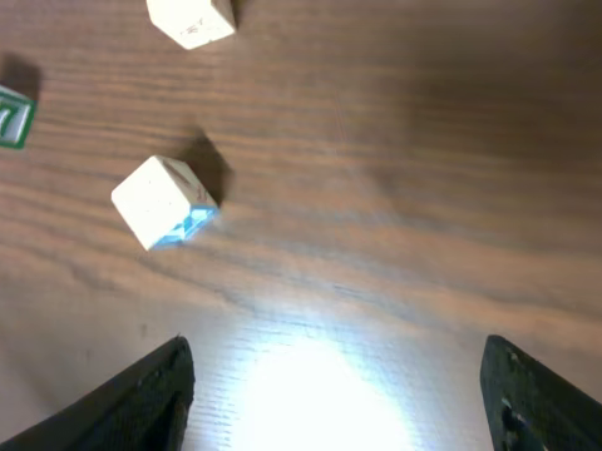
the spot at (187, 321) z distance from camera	22.2 cm
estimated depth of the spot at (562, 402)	6.1 cm
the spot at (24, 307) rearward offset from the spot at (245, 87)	3.9 cm
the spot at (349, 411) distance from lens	20.1 cm
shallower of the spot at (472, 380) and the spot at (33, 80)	the spot at (472, 380)
